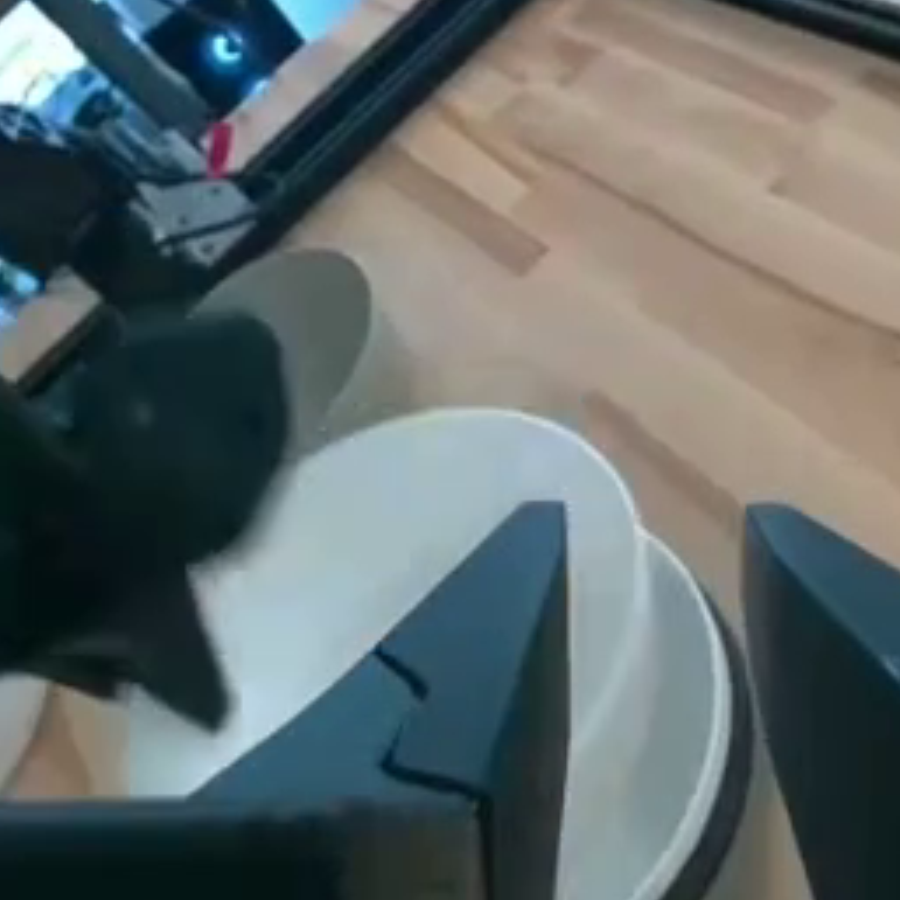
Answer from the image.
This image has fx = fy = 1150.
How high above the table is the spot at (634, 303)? It's 0.0 cm up.
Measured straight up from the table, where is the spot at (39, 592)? Its height is 22.7 cm.
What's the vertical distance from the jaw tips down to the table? I'd estimate 30.9 cm.
